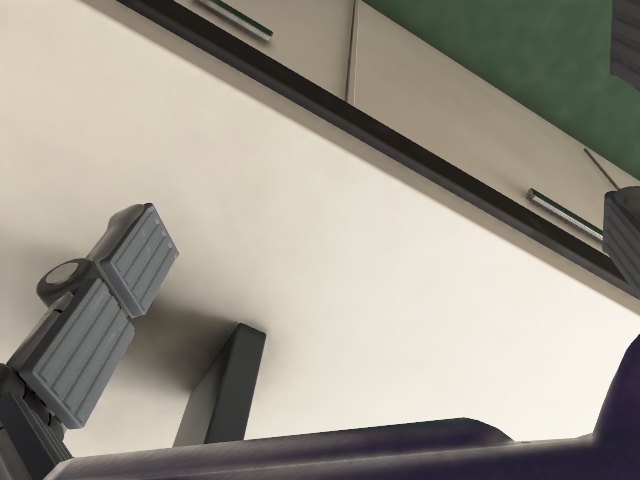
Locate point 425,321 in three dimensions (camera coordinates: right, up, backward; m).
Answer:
(0.058, -0.044, -0.274)

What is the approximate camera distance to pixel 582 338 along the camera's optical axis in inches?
10.73

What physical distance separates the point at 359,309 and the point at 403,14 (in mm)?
934

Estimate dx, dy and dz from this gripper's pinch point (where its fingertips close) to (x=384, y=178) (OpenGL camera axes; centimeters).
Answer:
(1.6, 1.2, -8.0)

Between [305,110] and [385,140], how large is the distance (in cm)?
4.1

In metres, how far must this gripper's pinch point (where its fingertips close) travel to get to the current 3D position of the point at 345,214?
0.09

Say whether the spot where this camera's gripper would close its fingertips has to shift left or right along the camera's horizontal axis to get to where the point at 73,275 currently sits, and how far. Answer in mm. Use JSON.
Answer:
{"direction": "left", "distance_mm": 75}

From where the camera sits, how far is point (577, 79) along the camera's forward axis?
109.2 centimetres

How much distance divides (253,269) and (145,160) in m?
0.08

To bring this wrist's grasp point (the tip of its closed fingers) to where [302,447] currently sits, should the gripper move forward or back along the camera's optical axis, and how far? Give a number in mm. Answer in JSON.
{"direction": "back", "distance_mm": 103}

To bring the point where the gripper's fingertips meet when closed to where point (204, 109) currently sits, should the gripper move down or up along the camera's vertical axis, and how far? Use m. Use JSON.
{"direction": "up", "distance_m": 0.040}

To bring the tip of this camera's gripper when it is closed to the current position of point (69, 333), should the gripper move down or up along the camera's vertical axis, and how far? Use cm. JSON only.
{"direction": "down", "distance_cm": 3.6}

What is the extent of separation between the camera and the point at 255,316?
11.06 inches

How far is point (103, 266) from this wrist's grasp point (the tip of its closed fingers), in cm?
7.5

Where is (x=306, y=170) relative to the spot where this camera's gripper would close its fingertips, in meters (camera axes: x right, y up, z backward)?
(-0.019, 0.016, -0.081)

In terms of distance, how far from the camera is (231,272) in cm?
26.4

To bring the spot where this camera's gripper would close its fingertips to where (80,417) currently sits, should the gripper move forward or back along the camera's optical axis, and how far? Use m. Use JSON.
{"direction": "back", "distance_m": 0.036}

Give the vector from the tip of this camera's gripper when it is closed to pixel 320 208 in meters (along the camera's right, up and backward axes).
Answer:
(-0.013, -0.001, -0.092)

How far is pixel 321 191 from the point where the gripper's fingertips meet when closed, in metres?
0.09

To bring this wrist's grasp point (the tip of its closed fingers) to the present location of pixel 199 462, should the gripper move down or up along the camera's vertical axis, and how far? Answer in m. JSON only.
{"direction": "down", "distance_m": 0.035}
